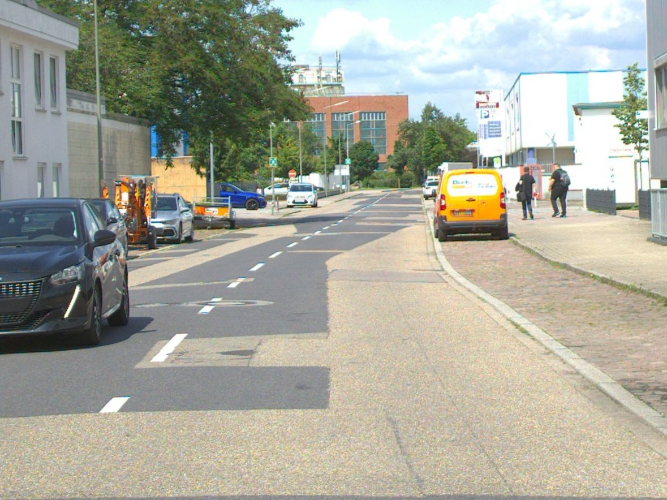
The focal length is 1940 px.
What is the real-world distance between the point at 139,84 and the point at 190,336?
163 feet

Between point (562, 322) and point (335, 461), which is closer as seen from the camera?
point (335, 461)

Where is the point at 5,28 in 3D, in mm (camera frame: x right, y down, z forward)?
(-8114, -5448, 48005)

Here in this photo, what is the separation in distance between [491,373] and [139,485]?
21.5 ft

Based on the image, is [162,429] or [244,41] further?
[244,41]

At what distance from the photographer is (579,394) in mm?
14500

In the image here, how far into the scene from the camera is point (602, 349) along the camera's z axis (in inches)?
718

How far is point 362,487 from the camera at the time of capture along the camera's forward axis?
32.0ft

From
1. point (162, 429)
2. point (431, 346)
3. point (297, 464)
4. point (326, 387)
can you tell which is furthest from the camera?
point (431, 346)

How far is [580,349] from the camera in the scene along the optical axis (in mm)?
18376

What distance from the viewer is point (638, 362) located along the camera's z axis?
55.0 feet

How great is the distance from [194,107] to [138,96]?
4144 mm

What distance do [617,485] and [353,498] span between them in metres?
1.51

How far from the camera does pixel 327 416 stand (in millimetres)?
12590

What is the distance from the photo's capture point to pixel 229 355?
17.4 meters

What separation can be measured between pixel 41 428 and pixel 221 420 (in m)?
1.15

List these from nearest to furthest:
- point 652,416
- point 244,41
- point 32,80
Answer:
point 652,416 → point 32,80 → point 244,41

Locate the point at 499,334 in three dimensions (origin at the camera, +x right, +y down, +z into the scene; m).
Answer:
(1.72, 0.87, 20.03)

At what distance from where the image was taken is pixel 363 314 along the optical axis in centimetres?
2251

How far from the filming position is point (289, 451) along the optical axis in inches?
434

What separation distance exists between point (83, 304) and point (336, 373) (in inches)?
156

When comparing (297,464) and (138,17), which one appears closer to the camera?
(297,464)

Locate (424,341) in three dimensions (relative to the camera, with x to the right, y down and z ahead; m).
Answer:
(0.88, 0.89, 18.90)
